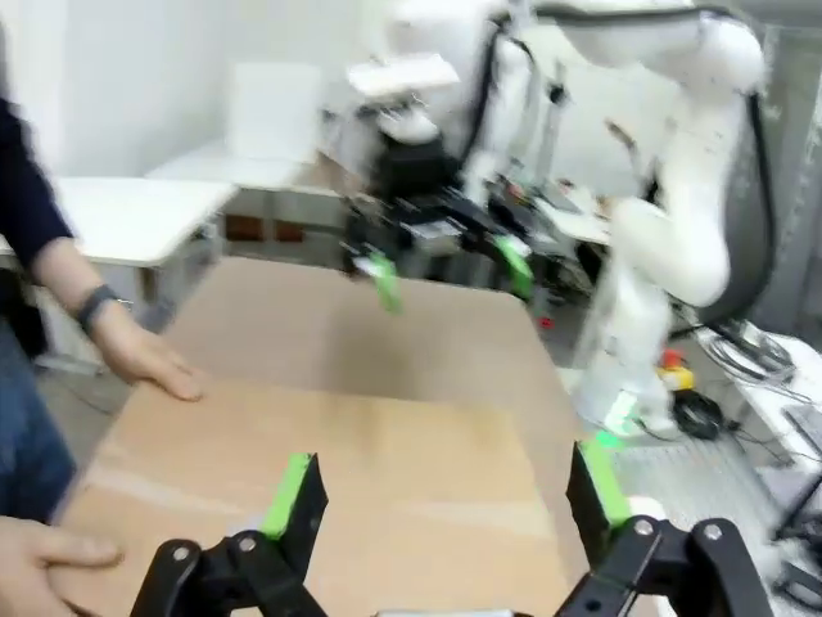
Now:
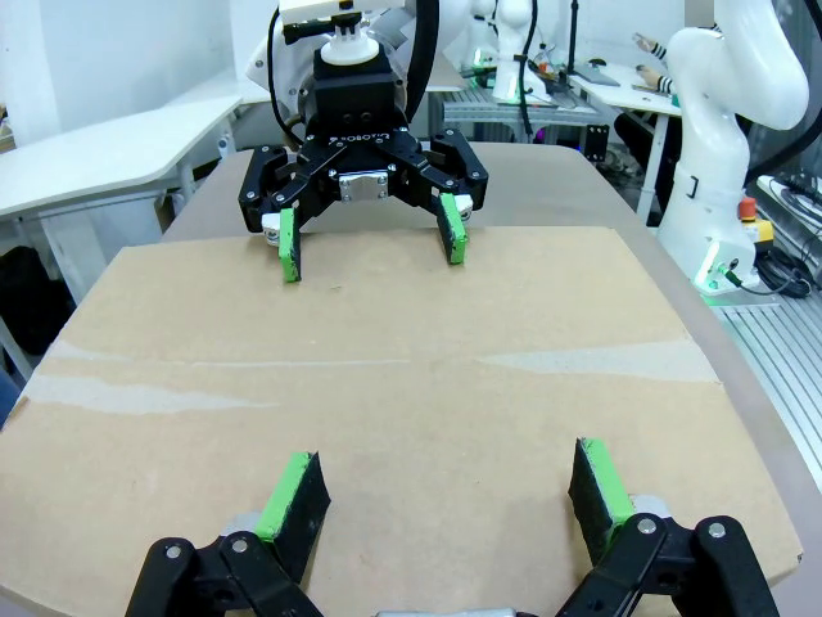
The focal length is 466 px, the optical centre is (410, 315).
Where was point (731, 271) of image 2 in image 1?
[640, 418]
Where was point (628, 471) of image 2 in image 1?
[470, 587]
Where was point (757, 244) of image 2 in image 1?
[675, 392]
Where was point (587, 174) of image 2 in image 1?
[523, 326]
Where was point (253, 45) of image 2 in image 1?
[251, 128]
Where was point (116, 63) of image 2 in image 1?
[122, 117]
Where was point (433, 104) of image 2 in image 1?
hidden
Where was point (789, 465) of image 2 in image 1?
hidden
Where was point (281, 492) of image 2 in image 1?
on the gripper
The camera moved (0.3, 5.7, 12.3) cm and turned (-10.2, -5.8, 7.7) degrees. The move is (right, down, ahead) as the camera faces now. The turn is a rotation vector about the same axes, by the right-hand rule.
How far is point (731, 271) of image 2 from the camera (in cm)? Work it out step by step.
Match in image 1: (640, 418)
Lens distortion: too large to triangulate
Depth: about 60.4 cm
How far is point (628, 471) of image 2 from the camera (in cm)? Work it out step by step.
Match in image 1: (470, 587)
Lens distortion: too large to triangulate
Depth: about 15.3 cm
